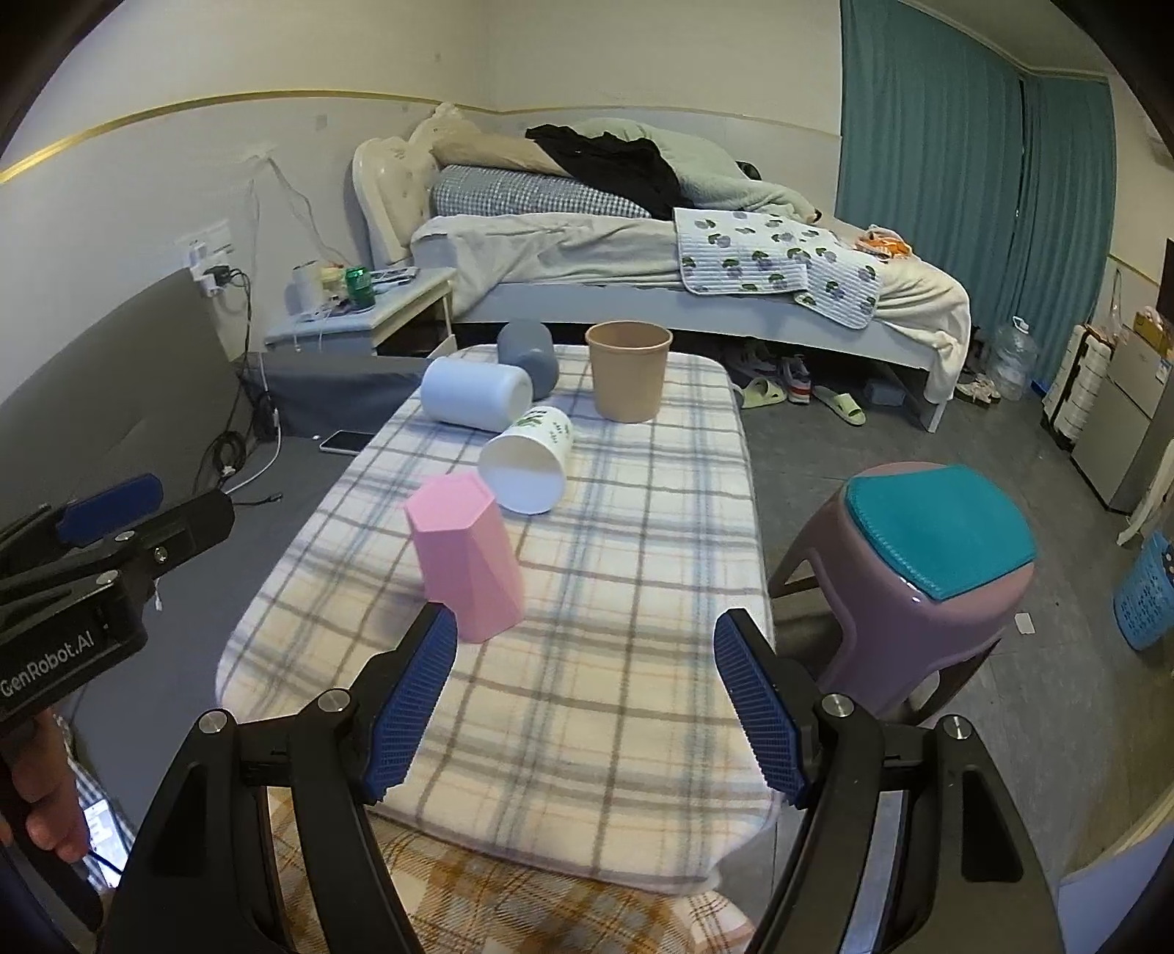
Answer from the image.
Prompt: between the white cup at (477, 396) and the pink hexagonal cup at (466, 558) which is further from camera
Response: the white cup

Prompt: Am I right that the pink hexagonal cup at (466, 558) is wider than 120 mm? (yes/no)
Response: no

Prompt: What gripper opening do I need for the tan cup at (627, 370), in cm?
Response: about 7.5 cm

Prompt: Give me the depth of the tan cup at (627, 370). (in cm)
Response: about 43.8 cm

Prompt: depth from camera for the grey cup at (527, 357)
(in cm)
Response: about 48.1 cm

